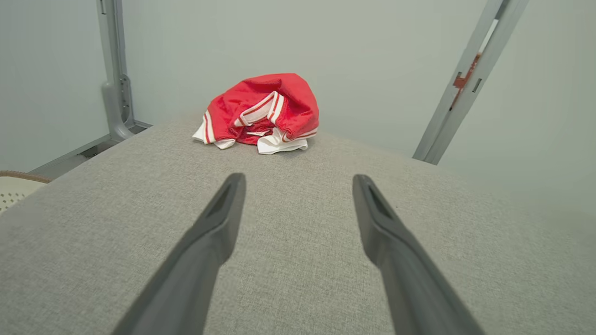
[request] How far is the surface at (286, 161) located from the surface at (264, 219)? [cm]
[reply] 11.8
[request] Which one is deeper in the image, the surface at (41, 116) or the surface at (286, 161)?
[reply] surface at (41, 116)
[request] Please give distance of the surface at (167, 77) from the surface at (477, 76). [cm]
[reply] 89.6
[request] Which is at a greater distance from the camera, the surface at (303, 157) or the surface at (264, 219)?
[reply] surface at (303, 157)
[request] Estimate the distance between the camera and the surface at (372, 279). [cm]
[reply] 23.9
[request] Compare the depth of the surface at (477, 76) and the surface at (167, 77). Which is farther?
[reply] surface at (167, 77)
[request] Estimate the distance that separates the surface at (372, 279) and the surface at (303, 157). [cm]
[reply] 20.0
